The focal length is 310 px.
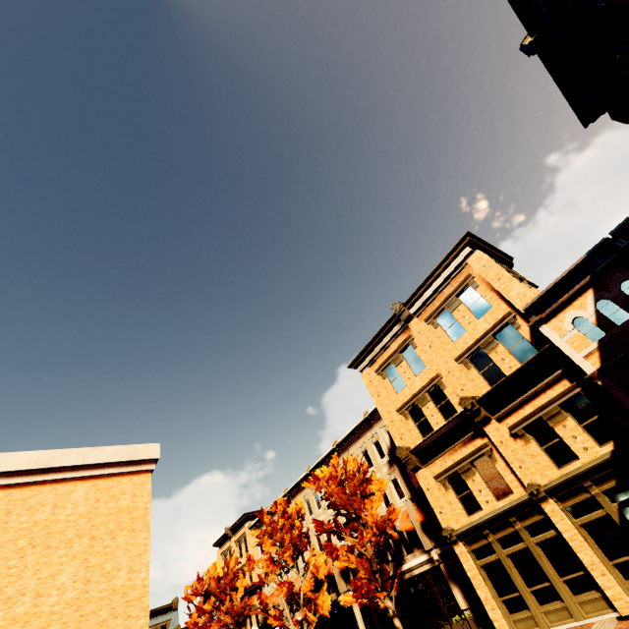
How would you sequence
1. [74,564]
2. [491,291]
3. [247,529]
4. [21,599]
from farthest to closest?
[247,529] > [491,291] > [74,564] > [21,599]

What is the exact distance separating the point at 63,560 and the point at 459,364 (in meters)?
17.8

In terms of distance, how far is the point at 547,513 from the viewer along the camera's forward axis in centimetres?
1266

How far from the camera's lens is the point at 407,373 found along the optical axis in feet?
63.9

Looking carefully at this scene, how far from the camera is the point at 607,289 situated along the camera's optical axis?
39.4ft

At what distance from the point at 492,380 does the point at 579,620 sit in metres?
8.96

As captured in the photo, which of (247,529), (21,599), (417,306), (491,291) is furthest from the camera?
(247,529)

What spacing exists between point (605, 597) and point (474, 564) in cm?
482

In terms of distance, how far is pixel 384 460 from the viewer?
2486cm

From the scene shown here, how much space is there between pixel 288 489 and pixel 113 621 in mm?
25972

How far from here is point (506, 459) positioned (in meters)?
14.2

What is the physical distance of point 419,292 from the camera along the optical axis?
1927 cm

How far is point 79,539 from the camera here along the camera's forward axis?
400 inches

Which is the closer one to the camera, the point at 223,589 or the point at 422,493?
the point at 422,493

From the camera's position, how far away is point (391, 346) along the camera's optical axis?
20828 millimetres

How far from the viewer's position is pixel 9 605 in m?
8.55

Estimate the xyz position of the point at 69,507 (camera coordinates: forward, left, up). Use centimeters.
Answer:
(1059, 826, -651)

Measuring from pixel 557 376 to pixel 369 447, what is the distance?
16313mm

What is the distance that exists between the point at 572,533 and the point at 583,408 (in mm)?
4704

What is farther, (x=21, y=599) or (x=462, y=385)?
(x=462, y=385)

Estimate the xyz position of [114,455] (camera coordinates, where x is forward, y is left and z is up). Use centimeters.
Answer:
(1213, 772, -544)

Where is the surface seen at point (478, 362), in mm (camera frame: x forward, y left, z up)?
(16312, -8488, -2472)

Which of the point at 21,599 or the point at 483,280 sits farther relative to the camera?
the point at 483,280
